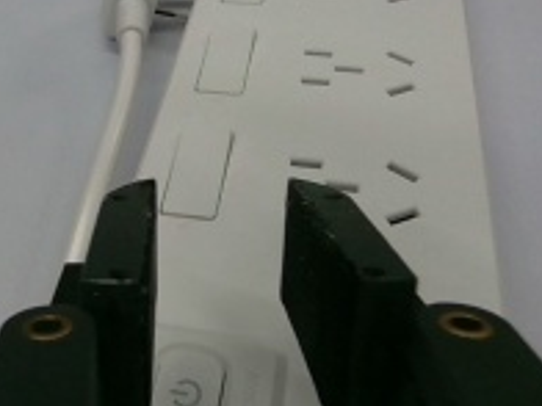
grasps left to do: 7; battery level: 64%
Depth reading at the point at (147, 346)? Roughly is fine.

0.08 meters

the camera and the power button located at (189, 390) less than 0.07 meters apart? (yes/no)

No

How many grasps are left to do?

7 grasps

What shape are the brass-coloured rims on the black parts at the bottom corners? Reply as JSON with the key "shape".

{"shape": "round"}

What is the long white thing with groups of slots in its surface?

A power strip

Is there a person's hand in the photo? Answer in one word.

No

